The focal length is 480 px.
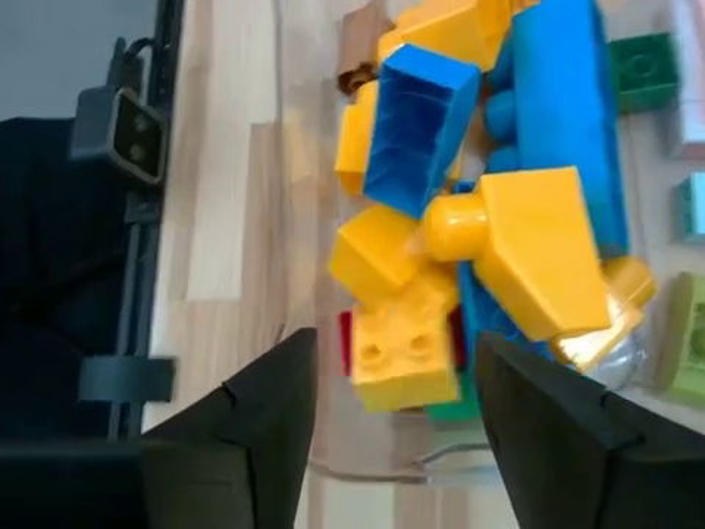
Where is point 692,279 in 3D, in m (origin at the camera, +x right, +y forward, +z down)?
(0.159, 0.221, 0.007)

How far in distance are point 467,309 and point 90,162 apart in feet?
0.69

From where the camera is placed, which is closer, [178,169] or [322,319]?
[322,319]

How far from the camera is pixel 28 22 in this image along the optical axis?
148.4 centimetres

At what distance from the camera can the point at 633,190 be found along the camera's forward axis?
253 mm

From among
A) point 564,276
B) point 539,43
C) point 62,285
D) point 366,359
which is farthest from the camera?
point 62,285

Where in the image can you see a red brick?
(345, 341)

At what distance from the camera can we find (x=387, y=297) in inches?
8.30

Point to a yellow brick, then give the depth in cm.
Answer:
(403, 346), 20.4 cm

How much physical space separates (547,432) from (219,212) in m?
0.25

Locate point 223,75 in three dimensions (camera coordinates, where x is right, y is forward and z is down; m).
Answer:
(-0.085, 0.317, -0.125)

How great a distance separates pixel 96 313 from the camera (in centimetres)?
54.3

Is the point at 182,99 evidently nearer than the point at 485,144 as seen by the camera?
No

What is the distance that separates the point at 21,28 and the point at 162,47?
5.174ft

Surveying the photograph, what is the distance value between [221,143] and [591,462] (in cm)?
28.7

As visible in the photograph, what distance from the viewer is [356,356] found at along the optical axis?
211 millimetres

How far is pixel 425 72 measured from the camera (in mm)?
175

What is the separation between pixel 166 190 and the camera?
11.94 inches

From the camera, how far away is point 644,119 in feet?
0.85
